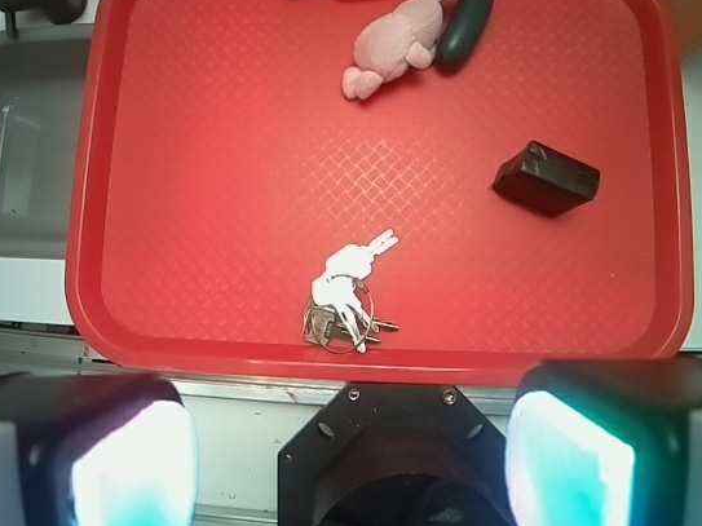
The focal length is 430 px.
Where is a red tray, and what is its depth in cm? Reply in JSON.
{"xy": [206, 253], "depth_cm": 31.2}
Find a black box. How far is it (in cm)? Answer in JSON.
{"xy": [546, 178], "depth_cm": 27.2}
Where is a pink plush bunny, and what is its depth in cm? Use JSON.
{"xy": [397, 38], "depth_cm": 28.1}
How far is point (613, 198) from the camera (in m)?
0.315
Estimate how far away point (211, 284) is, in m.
0.310
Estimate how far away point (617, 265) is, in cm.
31.0
